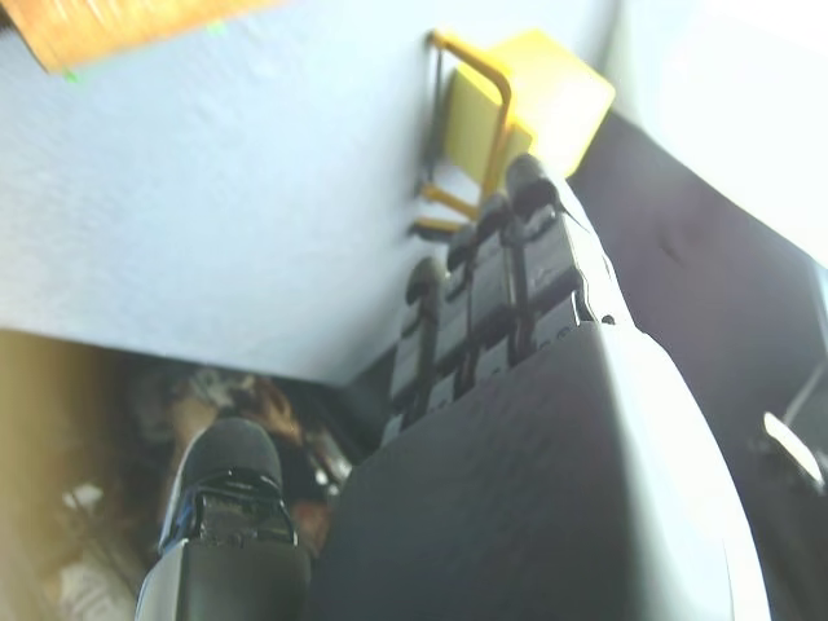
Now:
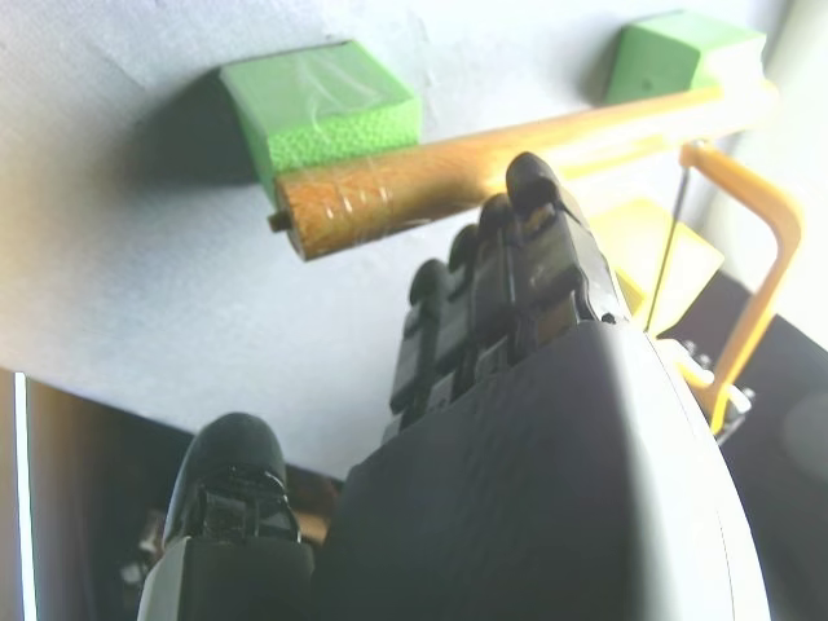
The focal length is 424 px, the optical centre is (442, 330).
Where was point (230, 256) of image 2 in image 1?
[8, 107]
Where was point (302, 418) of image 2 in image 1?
[181, 307]
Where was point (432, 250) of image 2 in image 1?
[286, 90]
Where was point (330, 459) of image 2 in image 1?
[232, 349]
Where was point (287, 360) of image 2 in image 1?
[138, 240]
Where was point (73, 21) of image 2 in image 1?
out of view
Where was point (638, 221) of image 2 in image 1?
[527, 52]
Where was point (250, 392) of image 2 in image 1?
[103, 282]
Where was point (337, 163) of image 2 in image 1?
out of view
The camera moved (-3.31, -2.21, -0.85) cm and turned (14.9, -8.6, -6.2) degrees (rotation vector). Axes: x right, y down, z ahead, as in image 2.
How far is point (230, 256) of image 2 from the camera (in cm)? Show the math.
Same point in image 1: (8, 107)
Lens distortion: too large to triangulate
Depth by eye ≈ 22.9 cm
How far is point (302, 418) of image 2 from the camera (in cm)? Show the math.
Same point in image 1: (181, 307)
Lens distortion: small
Corrected for the turn = (181, 307) rotated by (-14.9, 8.6, 6.2) degrees = (258, 393)
Parallax in x = 258 - 302 = -44 px
Pixels from centre = 258 - 442 = -184 px
Depth = (focal length · move right - pixels from centre · move ahead) / parallax = (424 · (-3.31) - (-184) · (-0.85)) / (-44) = (-1403.44 - 156.4) / (-44) = -1559.84 / (-44) = 35.5 cm
